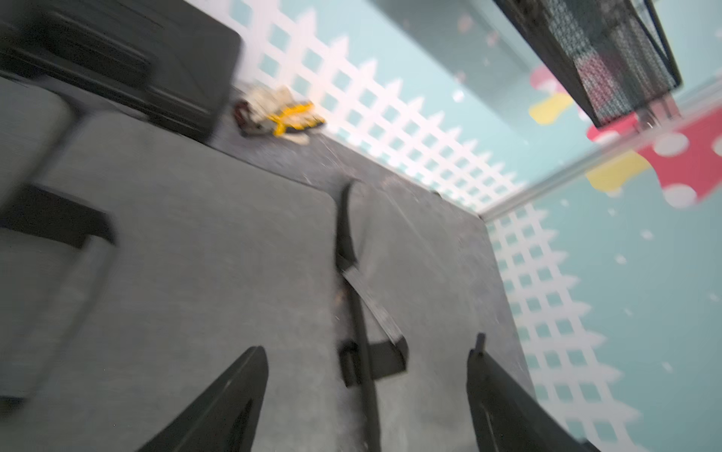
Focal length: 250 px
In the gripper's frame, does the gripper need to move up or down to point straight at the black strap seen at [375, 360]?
down
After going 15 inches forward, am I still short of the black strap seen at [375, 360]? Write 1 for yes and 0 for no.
0
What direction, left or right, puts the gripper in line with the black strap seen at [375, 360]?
right
